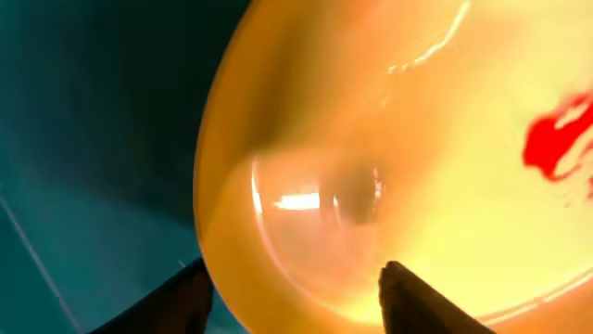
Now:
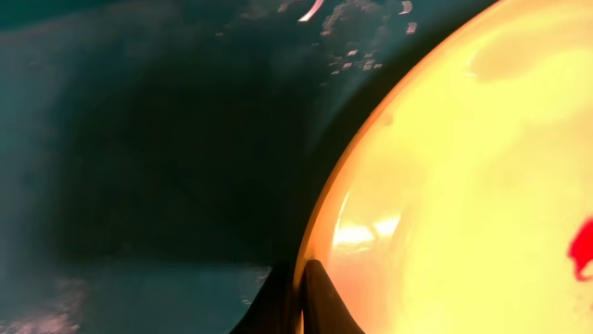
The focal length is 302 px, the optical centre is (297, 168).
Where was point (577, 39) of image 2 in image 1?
out of view
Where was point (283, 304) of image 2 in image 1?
on the gripper
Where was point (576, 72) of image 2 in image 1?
out of view
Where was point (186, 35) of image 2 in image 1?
out of view
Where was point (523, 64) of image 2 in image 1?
out of view
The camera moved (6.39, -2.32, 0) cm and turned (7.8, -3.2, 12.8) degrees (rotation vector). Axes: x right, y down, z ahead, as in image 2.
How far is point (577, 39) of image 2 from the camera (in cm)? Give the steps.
Match in image 1: out of view, so can't triangulate
Depth by eye: about 8.5 cm
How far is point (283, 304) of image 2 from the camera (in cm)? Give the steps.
Match in image 1: it moves with the camera, so can't triangulate
Depth by eye: about 6.7 cm
